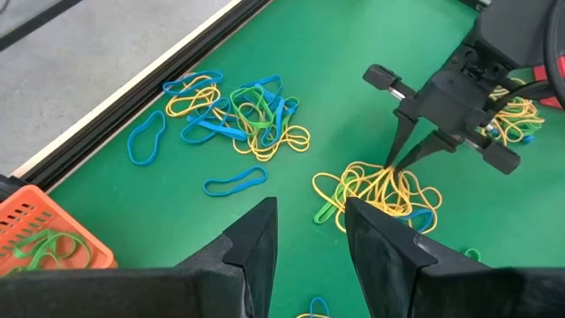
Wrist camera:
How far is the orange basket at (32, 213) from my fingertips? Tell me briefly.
I'd put it at 30.8 centimetres.
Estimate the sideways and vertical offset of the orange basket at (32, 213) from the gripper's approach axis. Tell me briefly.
You'd move 25.8 centimetres to the left and 8.6 centimetres down.
